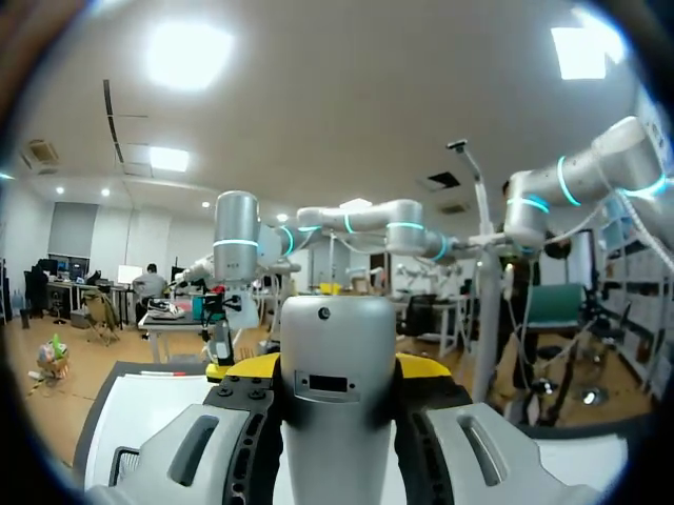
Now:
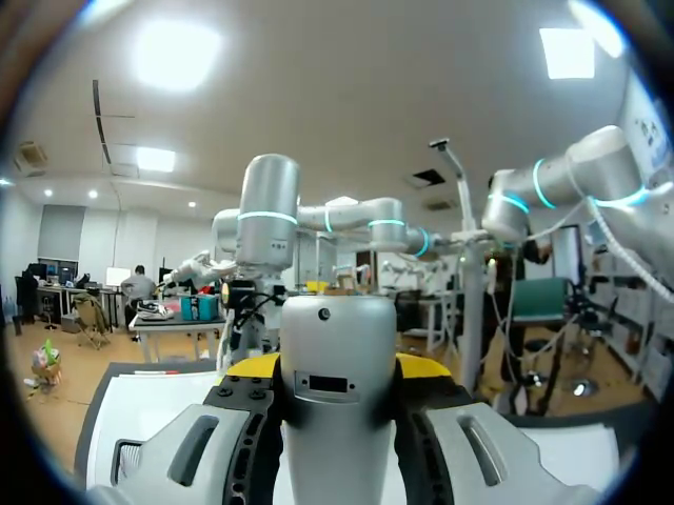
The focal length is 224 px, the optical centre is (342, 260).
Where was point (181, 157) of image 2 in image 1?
[194, 157]
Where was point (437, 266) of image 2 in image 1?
[452, 270]
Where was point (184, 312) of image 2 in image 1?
[195, 312]
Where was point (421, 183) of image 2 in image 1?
[436, 186]
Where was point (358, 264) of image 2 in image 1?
[372, 267]
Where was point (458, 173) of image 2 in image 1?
[476, 175]
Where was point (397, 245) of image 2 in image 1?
[414, 249]
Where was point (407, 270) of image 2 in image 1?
[421, 274]
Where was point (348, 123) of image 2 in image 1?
[362, 124]
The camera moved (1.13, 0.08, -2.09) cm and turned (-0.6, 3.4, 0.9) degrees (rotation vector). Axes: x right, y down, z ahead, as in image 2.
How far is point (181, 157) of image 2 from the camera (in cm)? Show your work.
Match in image 1: (194, 157)
Lens distortion: too large to triangulate
Depth by eye ≈ 222.6 cm
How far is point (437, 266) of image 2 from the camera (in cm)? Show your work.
Match in image 1: (452, 270)
Lens distortion: too large to triangulate
Depth by eye ≈ 340.2 cm
